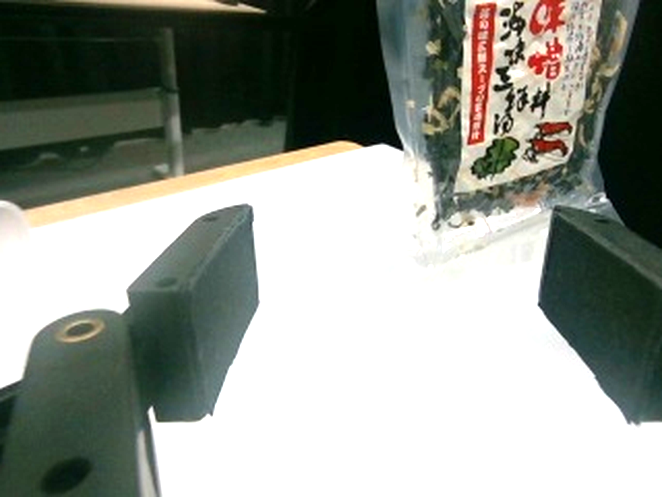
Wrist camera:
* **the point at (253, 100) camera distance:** 103.2 in
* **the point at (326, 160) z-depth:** 24.8 in
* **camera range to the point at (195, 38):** 88.1 in
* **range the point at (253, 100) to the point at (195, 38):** 18.6 in
